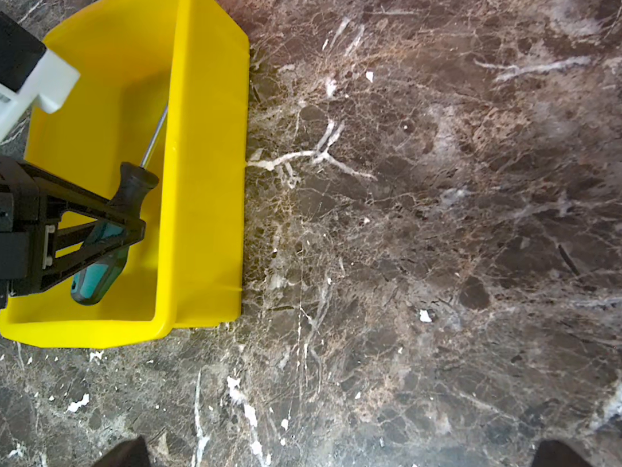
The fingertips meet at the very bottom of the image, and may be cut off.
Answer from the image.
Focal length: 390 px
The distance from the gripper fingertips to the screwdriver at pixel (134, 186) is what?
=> 0.261 metres.
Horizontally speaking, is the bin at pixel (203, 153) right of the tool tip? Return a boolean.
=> False
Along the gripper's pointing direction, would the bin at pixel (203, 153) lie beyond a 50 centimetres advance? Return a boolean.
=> False
